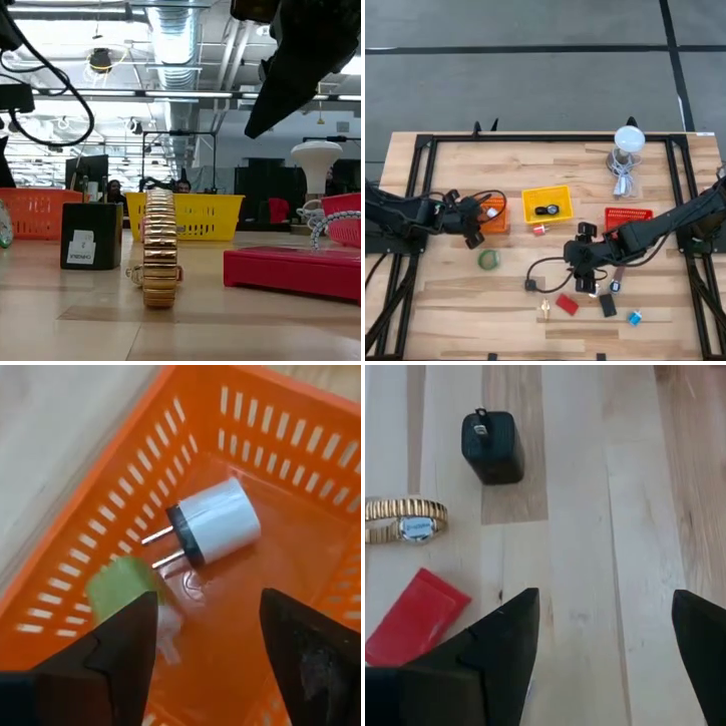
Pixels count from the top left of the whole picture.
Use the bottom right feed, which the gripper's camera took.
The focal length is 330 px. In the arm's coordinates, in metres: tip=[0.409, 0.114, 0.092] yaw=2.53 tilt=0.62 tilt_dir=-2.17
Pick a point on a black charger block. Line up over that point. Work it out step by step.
Black charger block: pixel (490, 447)
Going straight down, the gripper lands at: (594, 619)
Offset right in the image: about -0.062 m
Offset up in the image: about 0.099 m
Image right, in the arm's axes = (cos(yaw), sin(yaw)) = (cos(2.53), sin(2.53)) = (-0.819, 0.574)
Image up, in the arm's axes = (-sin(yaw), cos(yaw)) = (-0.574, -0.819)
Move = offset right * image right + offset up * image up = -0.062 * (-0.819, 0.574) + 0.099 * (-0.574, -0.819) = (-0.006, -0.117) m
New position = tip + move = (0.409, 0.114) + (-0.006, -0.117) = (0.403, -0.003) m
Length of the move = sqrt((-0.006)^2 + (-0.117)^2) = 0.117 m
Already lined up (within 0.02 m)? 0.117 >= 0.02, so no
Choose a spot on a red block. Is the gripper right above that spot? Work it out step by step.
Red block: pixel (415, 619)
Going straight down, the gripper lands at: (594, 619)
Offset right in the image: about -0.107 m
Offset up in the image: about -0.001 m
Image right, in the arm's axes = (cos(yaw), sin(yaw)) = (cos(2.53), sin(2.53)) = (-0.819, 0.574)
Image up, in the arm's axes = (-sin(yaw), cos(yaw)) = (-0.574, -0.819)
Move = offset right * image right + offset up * image up = -0.107 * (-0.819, 0.574) + (-0.001) * (-0.574, -0.819) = (0.088, -0.061) m
New position = tip + move = (0.409, 0.114) + (0.088, -0.061) = (0.497, 0.053) m
Length of the move = sqrt(0.088^2 + (-0.061)^2) = 0.107 m
Lined up (within 0.02 m)? 0.107 >= 0.02, so no
